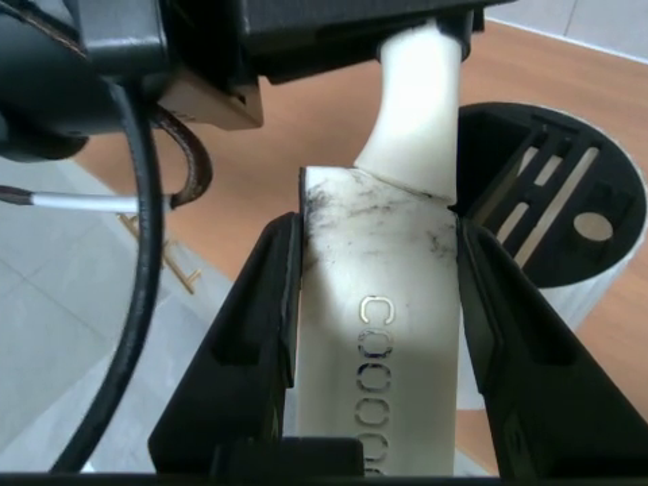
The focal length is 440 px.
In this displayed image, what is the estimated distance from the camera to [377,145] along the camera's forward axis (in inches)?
4.94

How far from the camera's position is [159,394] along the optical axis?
1274 millimetres

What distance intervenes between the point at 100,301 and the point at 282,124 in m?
0.828

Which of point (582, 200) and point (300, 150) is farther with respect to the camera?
point (300, 150)

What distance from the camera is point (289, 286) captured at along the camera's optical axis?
3.96 inches

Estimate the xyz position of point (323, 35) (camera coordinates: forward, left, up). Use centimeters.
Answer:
(12.1, 0.0, 5.7)

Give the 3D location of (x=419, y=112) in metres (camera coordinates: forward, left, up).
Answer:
(0.124, -0.027, 0.037)

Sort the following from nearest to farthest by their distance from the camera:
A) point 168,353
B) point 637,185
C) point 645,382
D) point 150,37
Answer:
1. point 150,37
2. point 637,185
3. point 645,382
4. point 168,353

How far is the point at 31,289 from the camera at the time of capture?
3.426ft

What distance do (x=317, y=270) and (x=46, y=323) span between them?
3.992ft

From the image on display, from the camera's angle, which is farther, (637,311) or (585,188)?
(637,311)

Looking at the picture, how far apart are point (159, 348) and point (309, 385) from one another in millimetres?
1366

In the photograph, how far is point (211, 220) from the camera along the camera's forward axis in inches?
21.89

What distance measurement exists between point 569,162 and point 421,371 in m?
0.210

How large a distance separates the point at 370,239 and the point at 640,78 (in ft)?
2.325

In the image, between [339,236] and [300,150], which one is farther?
[300,150]

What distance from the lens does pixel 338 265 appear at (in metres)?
0.119

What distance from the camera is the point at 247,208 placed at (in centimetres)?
56.1

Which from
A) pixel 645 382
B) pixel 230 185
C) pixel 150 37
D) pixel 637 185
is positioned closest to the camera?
pixel 150 37

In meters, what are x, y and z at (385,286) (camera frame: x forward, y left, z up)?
(0.117, -0.016, -0.012)

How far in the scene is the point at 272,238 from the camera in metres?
0.117

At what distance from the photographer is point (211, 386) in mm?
76

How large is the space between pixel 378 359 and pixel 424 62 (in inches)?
3.38
